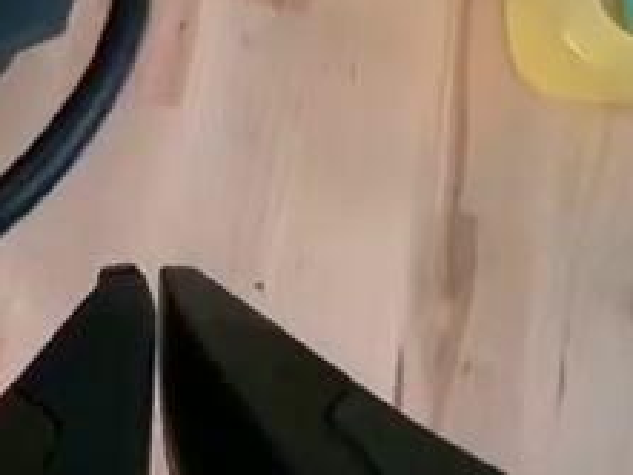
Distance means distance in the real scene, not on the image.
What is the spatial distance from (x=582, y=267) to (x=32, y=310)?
193 mm

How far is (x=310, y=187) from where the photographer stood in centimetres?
33.9

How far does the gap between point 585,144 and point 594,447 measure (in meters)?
0.11

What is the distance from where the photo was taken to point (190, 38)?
1.108 ft

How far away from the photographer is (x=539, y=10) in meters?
0.34

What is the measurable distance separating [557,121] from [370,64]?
71 mm

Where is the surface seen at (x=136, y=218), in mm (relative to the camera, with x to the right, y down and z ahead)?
(-62, -6, 319)

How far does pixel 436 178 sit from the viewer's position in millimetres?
353

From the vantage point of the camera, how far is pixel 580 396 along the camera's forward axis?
35.1 centimetres

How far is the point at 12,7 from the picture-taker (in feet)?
0.61

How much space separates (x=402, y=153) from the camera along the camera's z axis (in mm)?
351

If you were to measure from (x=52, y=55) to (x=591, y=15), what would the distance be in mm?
176

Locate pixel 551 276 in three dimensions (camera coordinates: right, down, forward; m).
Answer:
(0.078, 0.012, 0.357)

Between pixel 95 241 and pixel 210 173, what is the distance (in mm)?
48

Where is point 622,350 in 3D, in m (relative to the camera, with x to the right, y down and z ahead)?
(0.101, 0.038, 0.359)

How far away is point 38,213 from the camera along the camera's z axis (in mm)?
310

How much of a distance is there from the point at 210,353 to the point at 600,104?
314 mm

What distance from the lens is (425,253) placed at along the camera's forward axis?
0.35 meters
